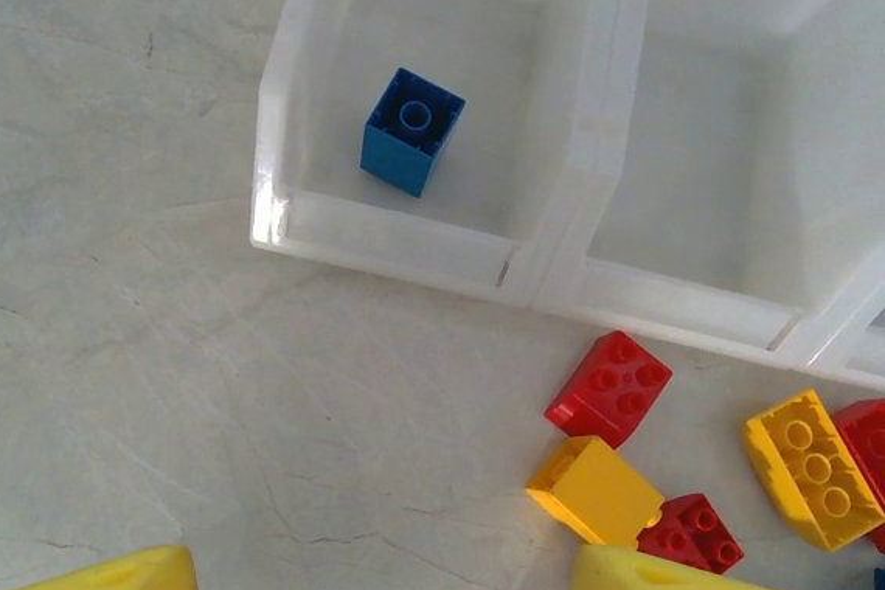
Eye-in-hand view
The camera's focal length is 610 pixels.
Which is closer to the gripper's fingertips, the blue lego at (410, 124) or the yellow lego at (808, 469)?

The blue lego

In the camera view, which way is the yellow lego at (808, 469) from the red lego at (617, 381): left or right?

Right

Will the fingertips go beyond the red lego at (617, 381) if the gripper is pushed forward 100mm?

No

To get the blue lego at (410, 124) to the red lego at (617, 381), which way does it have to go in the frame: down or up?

Down

